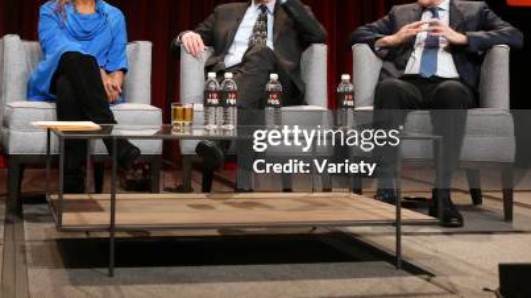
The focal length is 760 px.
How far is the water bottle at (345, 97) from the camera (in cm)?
266.2
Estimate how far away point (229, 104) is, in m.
2.510
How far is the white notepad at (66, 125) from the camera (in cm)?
220.1
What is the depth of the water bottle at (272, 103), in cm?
283.6
